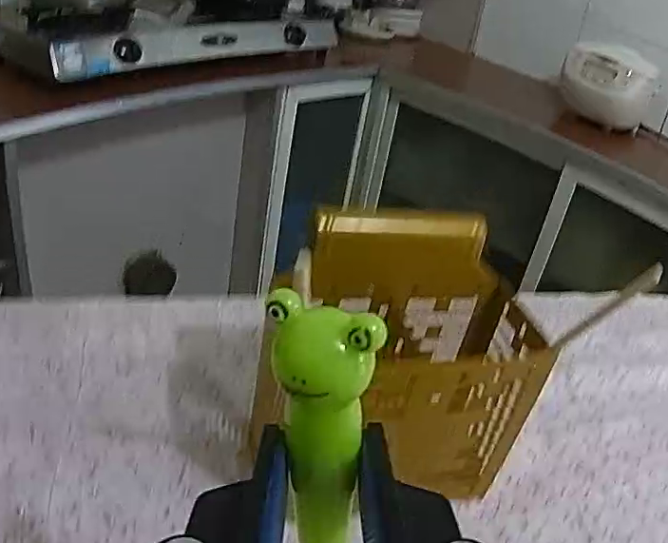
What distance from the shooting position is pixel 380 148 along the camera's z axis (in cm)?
146.0

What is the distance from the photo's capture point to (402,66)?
1418mm

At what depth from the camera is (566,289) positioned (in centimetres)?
125.5

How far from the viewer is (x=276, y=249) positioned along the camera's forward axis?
4.756 ft

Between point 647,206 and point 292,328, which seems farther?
point 647,206

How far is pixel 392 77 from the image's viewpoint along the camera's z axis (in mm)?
1360

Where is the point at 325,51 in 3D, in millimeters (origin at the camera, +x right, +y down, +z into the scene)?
(-19, -530, 1352)

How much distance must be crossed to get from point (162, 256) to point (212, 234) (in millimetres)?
142

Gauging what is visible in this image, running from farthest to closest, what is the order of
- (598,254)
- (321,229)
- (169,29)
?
(598,254) > (169,29) > (321,229)

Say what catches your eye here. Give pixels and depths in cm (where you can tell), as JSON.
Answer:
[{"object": "yellow plastic basket", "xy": [446, 396], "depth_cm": 29.6}, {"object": "fork", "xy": [322, 445], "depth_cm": 10.8}, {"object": "pale wooden chopstick", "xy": [612, 305]}, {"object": "white rice cooker", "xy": [612, 82], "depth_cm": 120.9}]

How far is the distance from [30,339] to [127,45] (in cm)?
69.4

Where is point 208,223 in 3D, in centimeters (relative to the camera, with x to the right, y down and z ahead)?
(-28.2, -10.9, 130.6)

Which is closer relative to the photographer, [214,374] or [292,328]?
[292,328]

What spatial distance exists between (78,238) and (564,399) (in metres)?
0.895

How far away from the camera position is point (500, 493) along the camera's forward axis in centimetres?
37.2

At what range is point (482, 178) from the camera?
1.329 metres

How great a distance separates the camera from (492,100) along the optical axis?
129.5cm

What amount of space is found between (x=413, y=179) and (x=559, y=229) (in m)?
0.410
